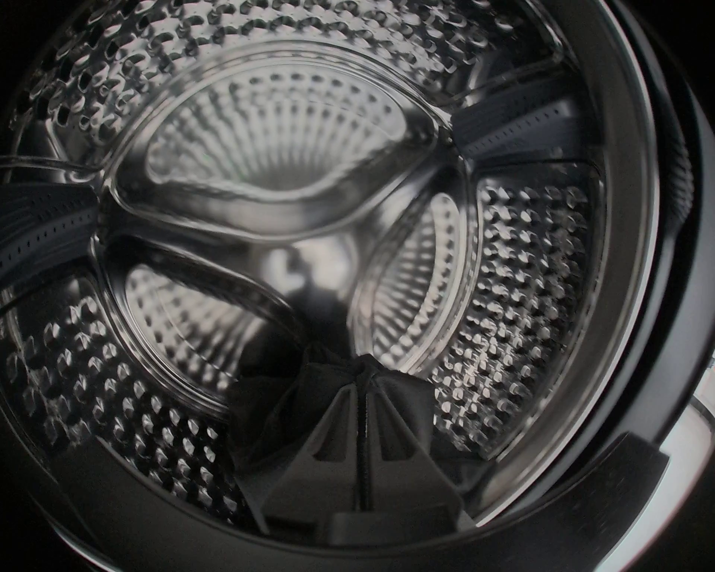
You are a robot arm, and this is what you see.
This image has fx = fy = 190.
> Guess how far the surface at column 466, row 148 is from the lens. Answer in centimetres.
17
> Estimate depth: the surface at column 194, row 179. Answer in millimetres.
128
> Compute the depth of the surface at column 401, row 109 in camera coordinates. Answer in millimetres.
193
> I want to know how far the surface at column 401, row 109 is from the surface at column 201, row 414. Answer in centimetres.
49
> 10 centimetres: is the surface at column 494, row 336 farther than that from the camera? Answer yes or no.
Yes
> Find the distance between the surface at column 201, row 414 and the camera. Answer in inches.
8
